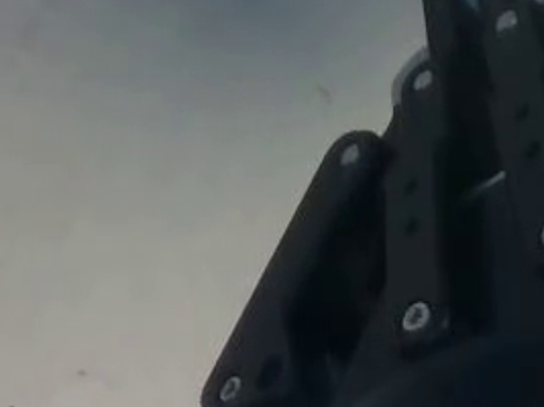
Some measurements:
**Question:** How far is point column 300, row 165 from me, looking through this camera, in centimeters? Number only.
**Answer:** 55.4

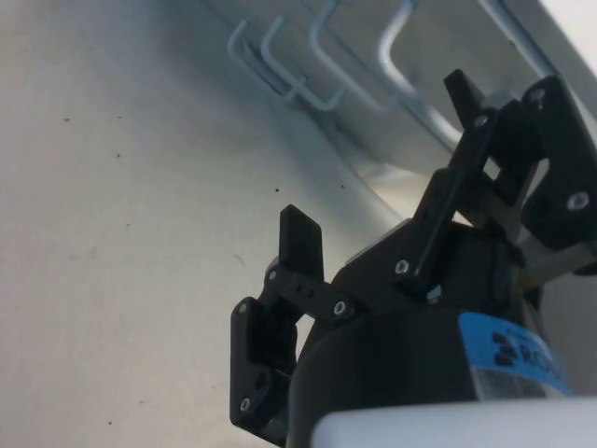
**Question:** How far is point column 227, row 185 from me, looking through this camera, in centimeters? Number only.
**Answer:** 52.1

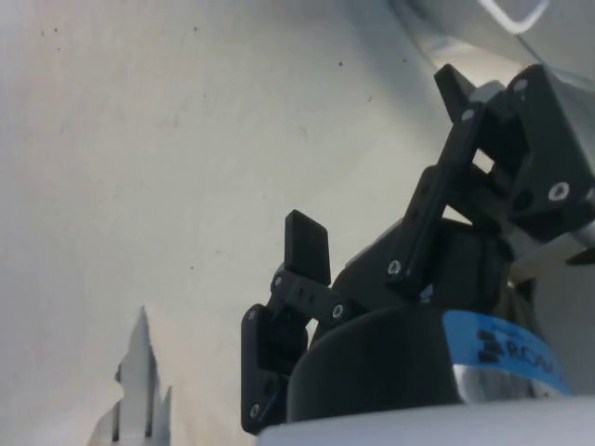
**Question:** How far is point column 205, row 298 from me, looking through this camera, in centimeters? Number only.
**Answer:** 65.5

